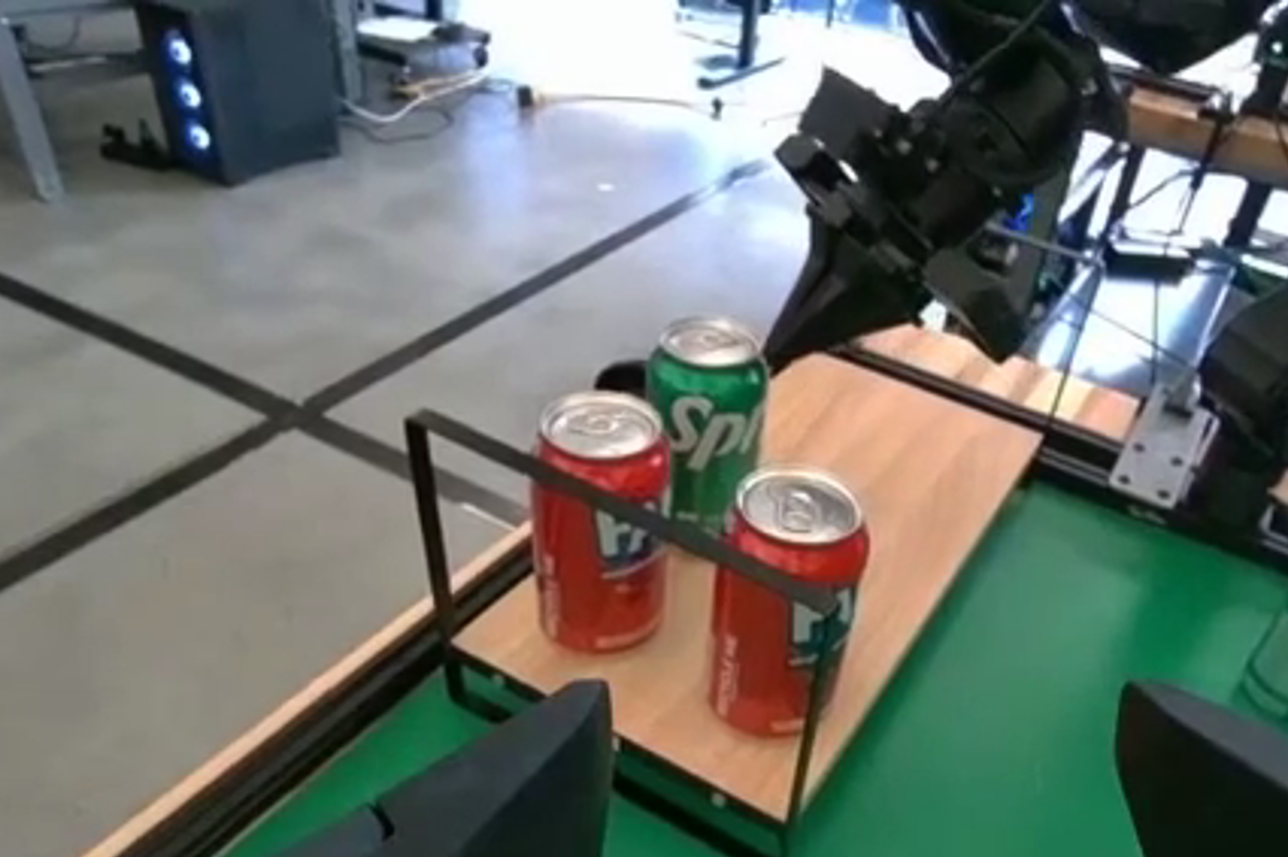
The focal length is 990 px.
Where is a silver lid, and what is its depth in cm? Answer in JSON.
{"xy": [798, 501], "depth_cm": 42.8}
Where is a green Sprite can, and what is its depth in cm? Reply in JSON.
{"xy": [701, 367], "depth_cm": 50.4}
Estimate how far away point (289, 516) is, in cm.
190.6
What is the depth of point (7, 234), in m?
2.682
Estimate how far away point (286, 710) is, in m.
0.494
